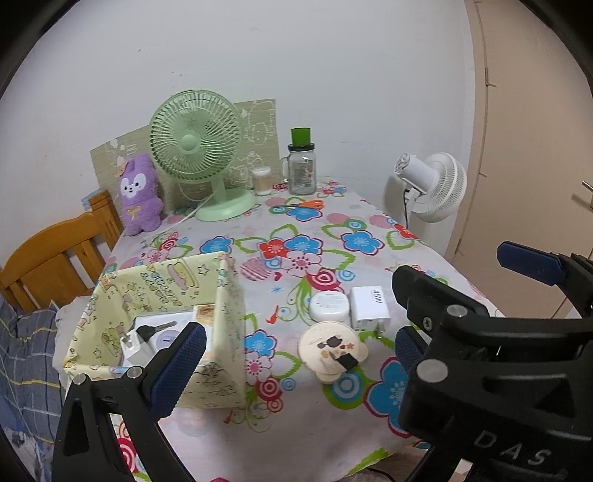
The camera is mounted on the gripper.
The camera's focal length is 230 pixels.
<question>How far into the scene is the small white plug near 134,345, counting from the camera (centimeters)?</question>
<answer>20.1 cm</answer>
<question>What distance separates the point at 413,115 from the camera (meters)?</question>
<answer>0.710 m</answer>
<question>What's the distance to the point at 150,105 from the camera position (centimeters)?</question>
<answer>42.8 cm</answer>
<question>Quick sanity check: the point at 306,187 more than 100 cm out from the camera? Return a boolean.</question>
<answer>False</answer>
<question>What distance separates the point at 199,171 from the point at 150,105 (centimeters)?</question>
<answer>31.9 cm</answer>
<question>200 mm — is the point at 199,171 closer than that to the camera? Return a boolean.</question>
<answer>False</answer>
